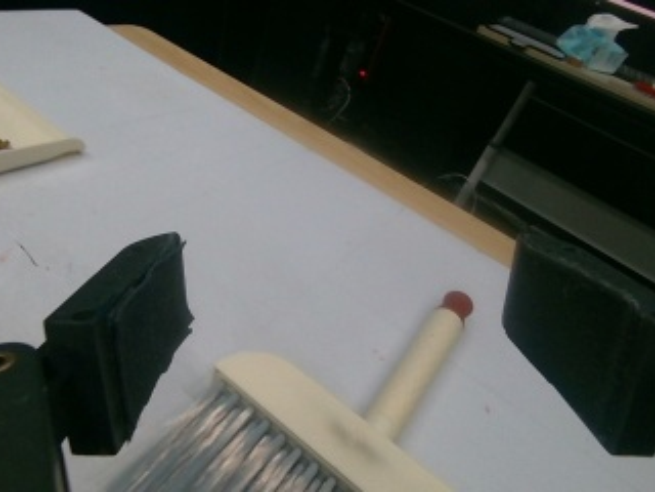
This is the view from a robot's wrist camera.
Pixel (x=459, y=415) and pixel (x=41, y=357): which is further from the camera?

Pixel (x=459, y=415)

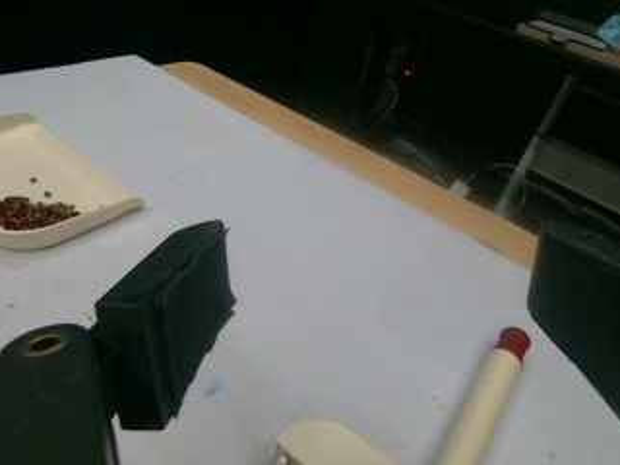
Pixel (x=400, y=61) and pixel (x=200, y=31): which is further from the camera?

Pixel (x=400, y=61)

